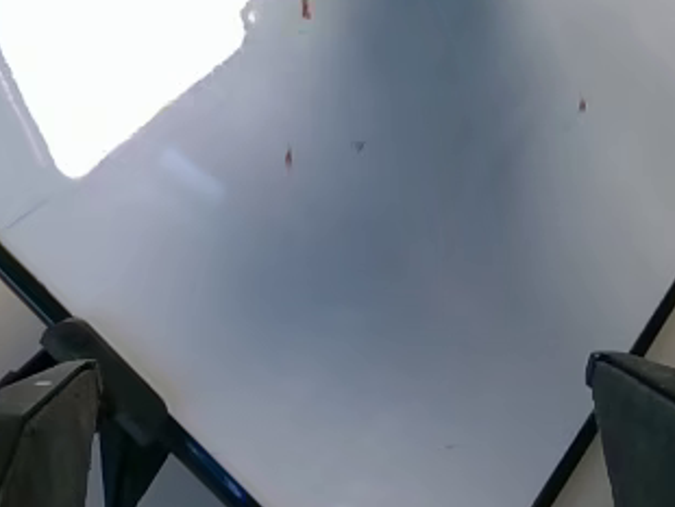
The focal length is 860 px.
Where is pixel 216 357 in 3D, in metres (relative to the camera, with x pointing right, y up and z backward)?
(-0.017, -0.015, -0.122)

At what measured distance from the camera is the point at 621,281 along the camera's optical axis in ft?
0.54

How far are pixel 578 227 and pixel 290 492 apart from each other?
0.255 ft

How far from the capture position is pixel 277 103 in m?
0.14

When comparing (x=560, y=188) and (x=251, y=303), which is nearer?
(x=251, y=303)

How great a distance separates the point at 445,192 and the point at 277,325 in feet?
0.14

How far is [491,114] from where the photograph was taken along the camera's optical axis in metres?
0.16

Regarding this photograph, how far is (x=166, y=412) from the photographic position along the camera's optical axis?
0.373 feet

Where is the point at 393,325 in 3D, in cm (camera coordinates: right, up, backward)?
(0.9, -1.2, -13.8)

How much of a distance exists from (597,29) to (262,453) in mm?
116

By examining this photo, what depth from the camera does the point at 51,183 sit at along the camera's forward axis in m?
0.12

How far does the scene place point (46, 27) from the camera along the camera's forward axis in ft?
0.42

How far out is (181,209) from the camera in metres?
0.13

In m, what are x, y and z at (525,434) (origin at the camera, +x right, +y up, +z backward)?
(0.032, -0.030, -0.143)

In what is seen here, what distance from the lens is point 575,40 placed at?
180mm

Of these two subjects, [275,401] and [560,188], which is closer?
[275,401]

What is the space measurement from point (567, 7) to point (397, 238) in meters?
0.07

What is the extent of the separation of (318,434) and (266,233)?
0.03 m

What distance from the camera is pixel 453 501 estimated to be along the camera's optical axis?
133 millimetres

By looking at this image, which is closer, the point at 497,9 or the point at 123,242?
the point at 123,242

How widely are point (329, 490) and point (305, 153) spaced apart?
0.05 m
